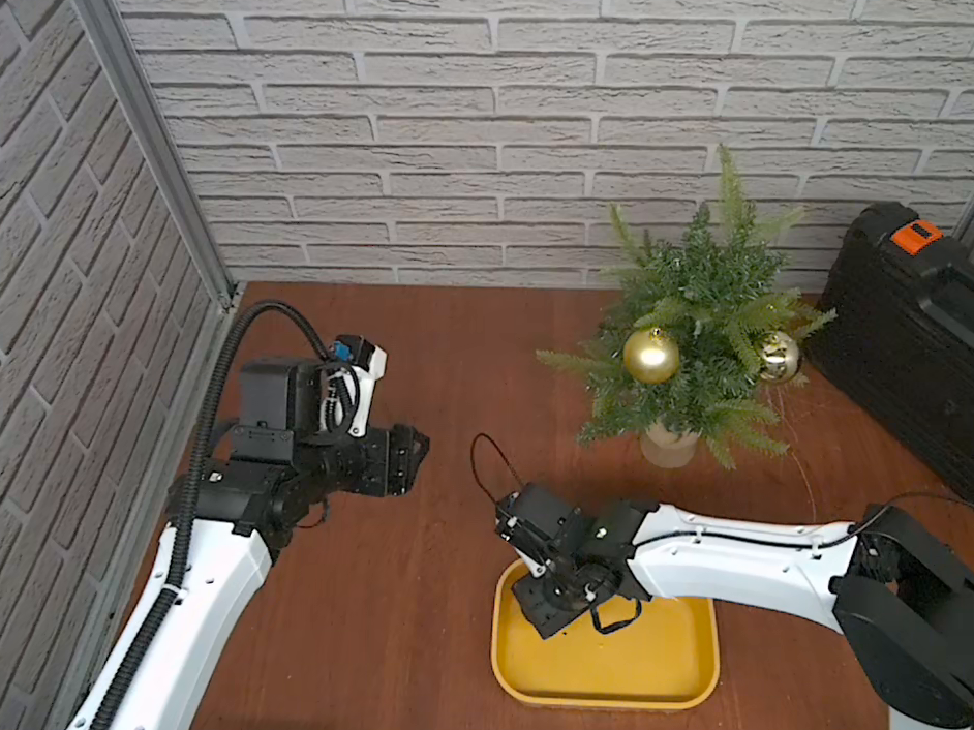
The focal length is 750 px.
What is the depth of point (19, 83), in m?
0.783
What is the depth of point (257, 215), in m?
1.160
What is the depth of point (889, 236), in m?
0.908
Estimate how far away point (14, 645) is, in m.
0.788
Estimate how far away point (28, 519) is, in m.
0.804
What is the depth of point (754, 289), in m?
0.787
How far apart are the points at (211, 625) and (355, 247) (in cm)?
82.1
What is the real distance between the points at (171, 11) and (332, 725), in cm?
86.2
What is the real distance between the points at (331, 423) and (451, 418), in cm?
39.8
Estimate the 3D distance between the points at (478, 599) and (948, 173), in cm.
90.7
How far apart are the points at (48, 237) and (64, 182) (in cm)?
7.8
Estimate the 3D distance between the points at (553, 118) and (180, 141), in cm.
52.7
